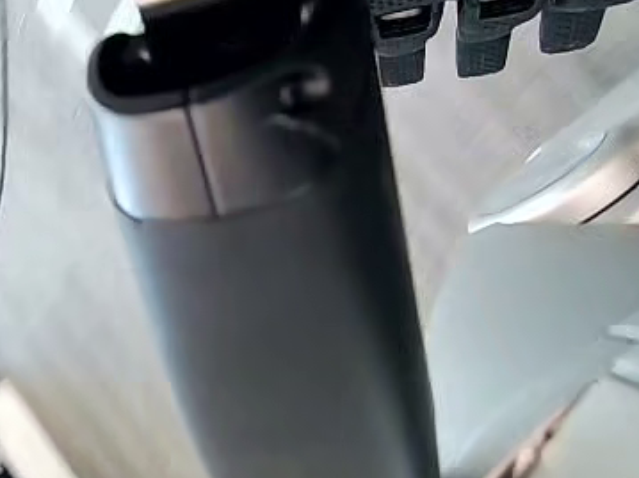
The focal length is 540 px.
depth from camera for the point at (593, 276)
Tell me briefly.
Around 0.130 m.
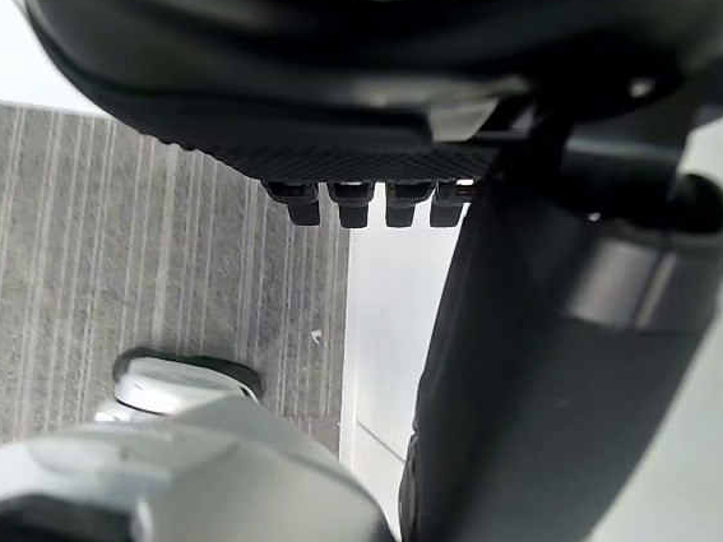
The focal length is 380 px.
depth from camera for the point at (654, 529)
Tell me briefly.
Around 0.125 m.
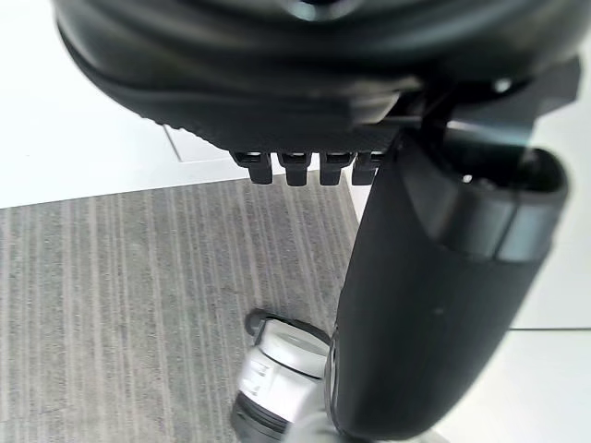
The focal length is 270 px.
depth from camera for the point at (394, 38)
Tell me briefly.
Around 0.039 m.
